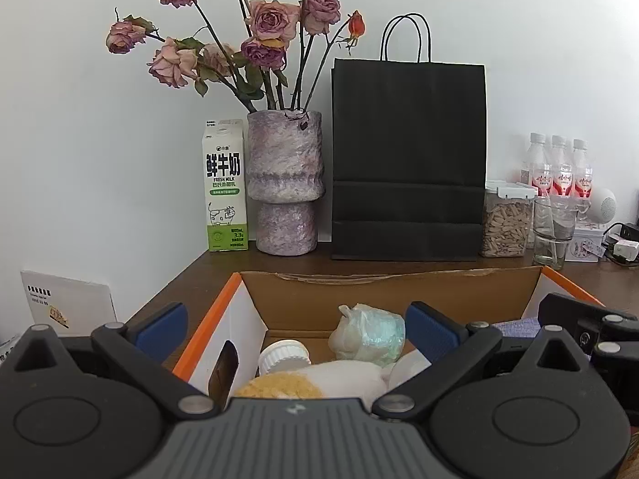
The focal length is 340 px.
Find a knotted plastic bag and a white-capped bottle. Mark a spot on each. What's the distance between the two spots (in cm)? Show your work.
Knotted plastic bag: at (369, 333), depth ≈ 25.6 cm
White-capped bottle: at (283, 356), depth ≈ 24.7 cm
Difference in the image plane ≈ 6.9 cm
Depth difference = 25.6 - 24.7 = 0.9 cm
Straight-line distance = √(difference in the image plane² + depth difference²) = √(6.9² + 0.9²) = 7.0 cm
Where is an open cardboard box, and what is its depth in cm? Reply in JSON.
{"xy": [390, 296], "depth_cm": 32.6}
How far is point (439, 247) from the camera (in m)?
0.546
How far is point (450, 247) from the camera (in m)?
0.542
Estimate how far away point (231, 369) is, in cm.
24.0
